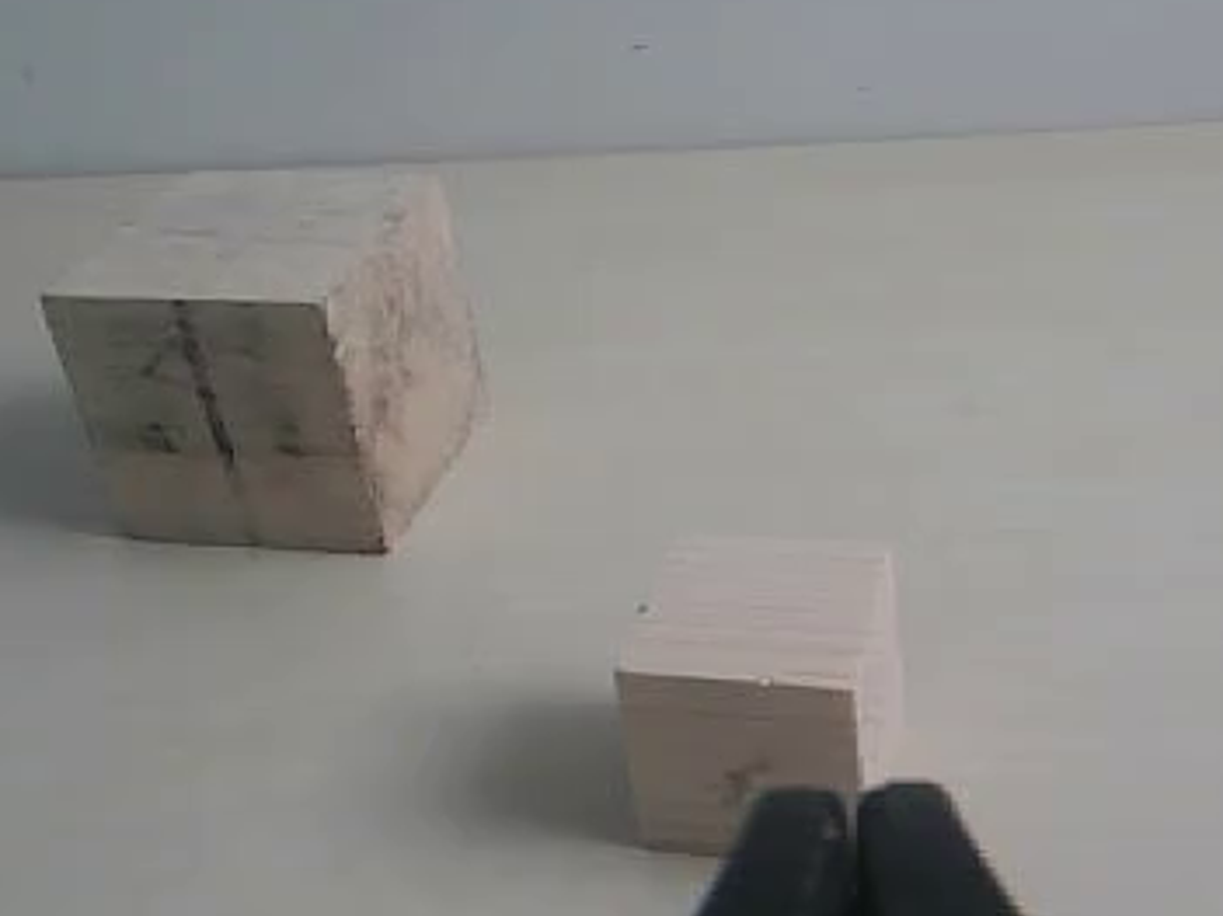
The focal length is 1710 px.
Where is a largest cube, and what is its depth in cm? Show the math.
Position in the image: (266, 346)
Endpoints: (66, 371), (474, 357)
Size in pixels = √((474 - 66)² + (371 - 357)²) = 408 px
Actual size ≈ 10.7 cm
Depth = focal length · actual size / size in pixels = 1710 · 10.7 / 408 = 44.8 cm
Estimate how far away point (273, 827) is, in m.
0.377
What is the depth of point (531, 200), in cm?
64.0
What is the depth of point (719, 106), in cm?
69.2
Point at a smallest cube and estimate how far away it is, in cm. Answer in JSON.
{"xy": [754, 677], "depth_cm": 33.9}
